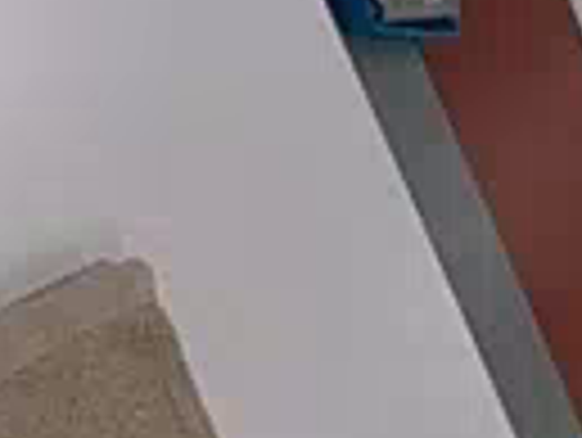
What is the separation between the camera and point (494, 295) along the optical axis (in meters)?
2.180

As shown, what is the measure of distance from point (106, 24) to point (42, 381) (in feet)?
0.421

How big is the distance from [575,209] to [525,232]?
0.287 m

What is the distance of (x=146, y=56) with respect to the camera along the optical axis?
0.347 meters

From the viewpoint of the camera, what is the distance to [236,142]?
372mm

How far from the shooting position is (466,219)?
217.4 cm

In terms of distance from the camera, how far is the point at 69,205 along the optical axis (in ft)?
0.999

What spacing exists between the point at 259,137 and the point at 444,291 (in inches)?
4.83

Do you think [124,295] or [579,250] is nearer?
[124,295]

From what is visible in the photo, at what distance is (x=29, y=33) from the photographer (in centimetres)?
31.0

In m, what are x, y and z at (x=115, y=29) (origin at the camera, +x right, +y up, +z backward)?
(-0.062, 0.065, -0.339)

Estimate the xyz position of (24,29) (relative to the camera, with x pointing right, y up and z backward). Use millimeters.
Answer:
(-85, 60, -308)

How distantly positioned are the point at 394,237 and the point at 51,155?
0.177 meters

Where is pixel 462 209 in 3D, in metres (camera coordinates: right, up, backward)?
(0.348, 0.013, -2.173)

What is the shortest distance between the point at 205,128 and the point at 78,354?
10.7 centimetres

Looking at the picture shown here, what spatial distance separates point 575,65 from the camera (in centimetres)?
279.8

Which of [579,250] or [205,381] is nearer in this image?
[205,381]

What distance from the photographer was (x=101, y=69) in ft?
1.082

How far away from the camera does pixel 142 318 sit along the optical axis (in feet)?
1.027

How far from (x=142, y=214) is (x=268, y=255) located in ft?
0.199
